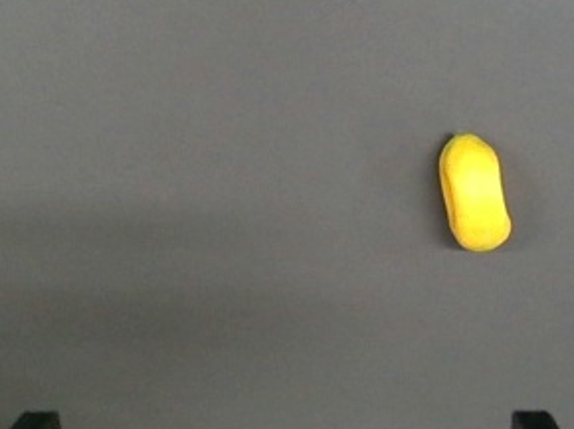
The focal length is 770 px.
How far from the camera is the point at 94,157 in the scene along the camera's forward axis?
0.584 m

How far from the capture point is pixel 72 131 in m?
0.580

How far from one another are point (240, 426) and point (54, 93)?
301mm

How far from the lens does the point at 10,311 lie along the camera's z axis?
0.622 metres

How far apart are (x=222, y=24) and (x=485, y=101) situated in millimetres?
201

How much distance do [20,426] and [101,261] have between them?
1.579ft

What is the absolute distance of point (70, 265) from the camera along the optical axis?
0.608 m

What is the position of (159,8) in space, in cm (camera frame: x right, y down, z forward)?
(-9.2, -15.0, 55.2)

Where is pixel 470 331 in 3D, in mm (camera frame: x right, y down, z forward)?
(144, 91, 600)

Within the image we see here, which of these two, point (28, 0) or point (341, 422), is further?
point (341, 422)

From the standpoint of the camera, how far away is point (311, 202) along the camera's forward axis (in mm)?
582

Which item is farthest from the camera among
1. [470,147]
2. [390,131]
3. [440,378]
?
[440,378]

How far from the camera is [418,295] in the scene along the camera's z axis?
1.952 ft

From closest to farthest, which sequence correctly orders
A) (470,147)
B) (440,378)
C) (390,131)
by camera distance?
(470,147), (390,131), (440,378)

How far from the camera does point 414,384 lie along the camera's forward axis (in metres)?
0.615

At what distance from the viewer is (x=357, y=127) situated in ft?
1.851

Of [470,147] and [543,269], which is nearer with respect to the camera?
[470,147]

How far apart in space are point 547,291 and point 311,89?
0.789 ft

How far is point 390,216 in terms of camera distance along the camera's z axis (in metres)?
0.580

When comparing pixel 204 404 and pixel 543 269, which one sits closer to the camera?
pixel 543 269

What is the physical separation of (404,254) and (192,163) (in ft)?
0.577

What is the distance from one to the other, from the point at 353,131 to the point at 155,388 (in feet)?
0.862

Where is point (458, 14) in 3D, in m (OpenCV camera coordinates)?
(0.124, -0.145, 0.539)
